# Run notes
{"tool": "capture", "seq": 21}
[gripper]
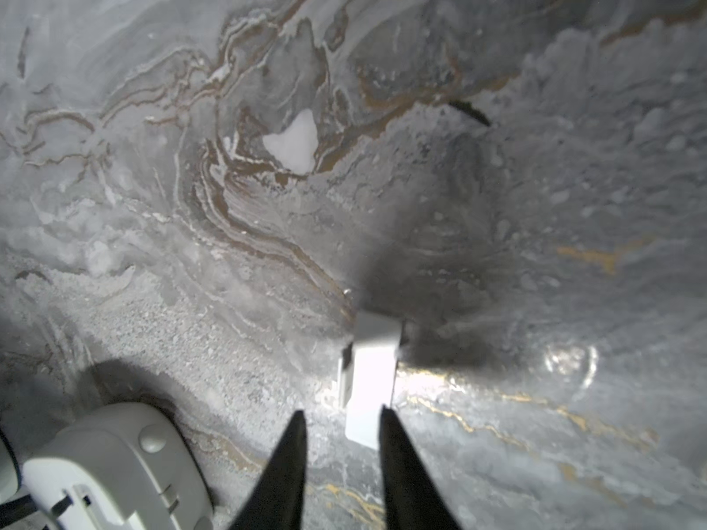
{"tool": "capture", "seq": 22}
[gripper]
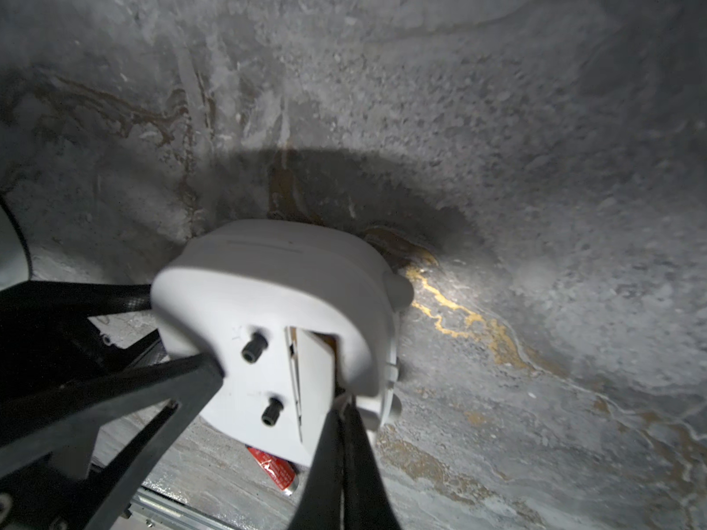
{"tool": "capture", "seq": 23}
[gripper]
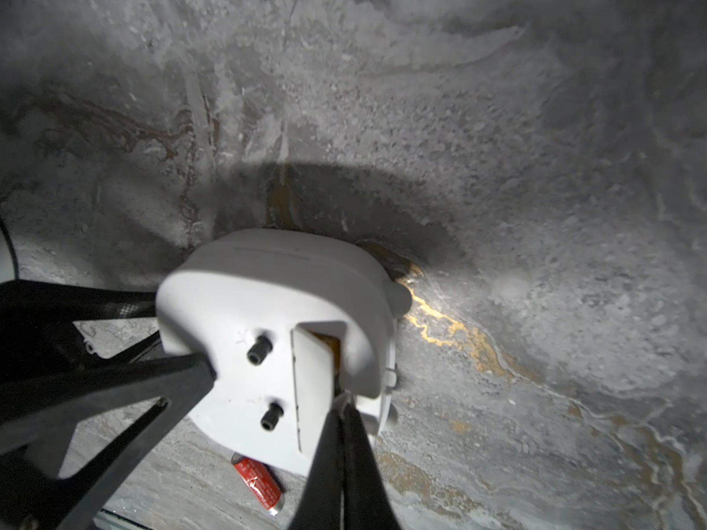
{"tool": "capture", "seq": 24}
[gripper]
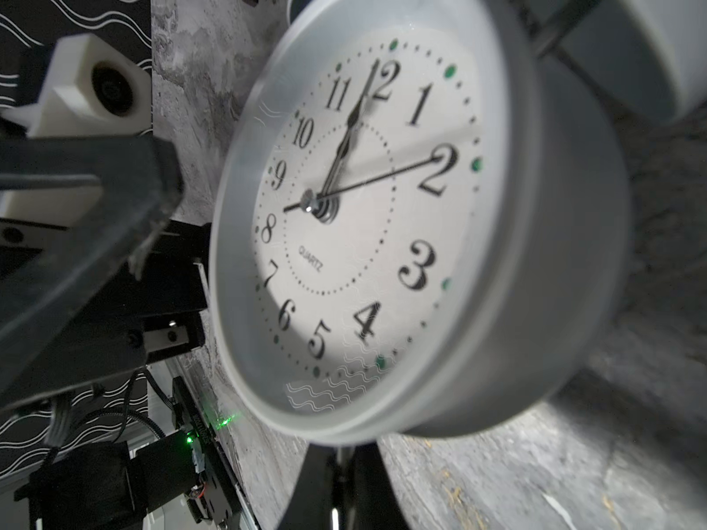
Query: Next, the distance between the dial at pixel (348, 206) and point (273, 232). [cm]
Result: 4.0 centimetres
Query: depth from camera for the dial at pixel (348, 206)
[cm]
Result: 9.0 centimetres
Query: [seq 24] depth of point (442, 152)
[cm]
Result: 6.7 centimetres
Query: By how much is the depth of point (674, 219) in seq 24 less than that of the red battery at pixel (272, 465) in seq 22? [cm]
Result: 12.3 centimetres
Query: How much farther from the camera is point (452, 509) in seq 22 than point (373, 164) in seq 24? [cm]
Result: 9.4 centimetres
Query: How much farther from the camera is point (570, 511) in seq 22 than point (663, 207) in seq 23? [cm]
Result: 5.9 centimetres
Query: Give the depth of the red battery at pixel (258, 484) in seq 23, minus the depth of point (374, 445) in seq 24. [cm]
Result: 11.5 centimetres
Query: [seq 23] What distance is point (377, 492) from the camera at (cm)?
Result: 6.4 centimetres
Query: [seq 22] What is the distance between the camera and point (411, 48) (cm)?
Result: 8.3 centimetres
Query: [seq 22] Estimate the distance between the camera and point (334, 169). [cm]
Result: 10.5 centimetres
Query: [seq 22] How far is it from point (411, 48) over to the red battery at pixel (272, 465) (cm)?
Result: 22.5 centimetres
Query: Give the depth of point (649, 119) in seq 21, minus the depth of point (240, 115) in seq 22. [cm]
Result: -3.3 centimetres
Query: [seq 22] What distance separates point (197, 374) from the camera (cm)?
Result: 10.7 centimetres
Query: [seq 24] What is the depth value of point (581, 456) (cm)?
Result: 9.4 centimetres
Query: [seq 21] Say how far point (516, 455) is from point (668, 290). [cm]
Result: 6.7 centimetres
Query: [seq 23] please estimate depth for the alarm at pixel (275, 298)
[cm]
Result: 9.2 centimetres
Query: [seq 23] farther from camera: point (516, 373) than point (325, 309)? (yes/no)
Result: Yes
